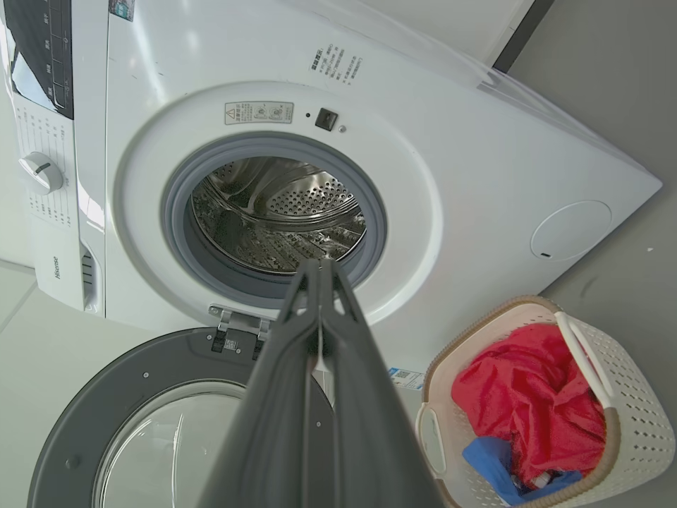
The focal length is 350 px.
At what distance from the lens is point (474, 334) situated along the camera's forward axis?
56.8 cm

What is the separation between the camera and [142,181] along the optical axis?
0.448m

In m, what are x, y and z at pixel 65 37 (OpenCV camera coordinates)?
(-0.287, -0.227, 0.331)

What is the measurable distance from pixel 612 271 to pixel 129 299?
78.6 centimetres

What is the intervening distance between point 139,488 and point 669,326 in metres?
0.748

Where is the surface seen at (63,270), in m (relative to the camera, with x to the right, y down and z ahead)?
(-0.473, 0.028, 0.557)

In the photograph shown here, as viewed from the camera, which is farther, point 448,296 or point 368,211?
point 448,296

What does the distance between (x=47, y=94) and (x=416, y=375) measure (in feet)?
2.606

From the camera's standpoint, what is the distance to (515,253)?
0.544m

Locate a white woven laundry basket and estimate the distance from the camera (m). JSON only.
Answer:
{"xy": [649, 430], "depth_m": 0.370}

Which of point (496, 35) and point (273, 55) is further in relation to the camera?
point (496, 35)

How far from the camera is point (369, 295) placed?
0.616 m

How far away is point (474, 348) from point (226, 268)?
1.472ft

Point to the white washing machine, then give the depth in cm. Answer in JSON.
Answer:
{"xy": [465, 176], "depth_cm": 45.1}

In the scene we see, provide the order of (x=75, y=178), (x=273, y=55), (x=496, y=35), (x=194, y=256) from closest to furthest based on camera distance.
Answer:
(x=273, y=55)
(x=75, y=178)
(x=194, y=256)
(x=496, y=35)

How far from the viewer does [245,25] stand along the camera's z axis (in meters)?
0.328

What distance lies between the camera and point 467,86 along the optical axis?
37.8 cm

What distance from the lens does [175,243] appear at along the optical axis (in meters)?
0.527

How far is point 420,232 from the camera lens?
1.730 feet
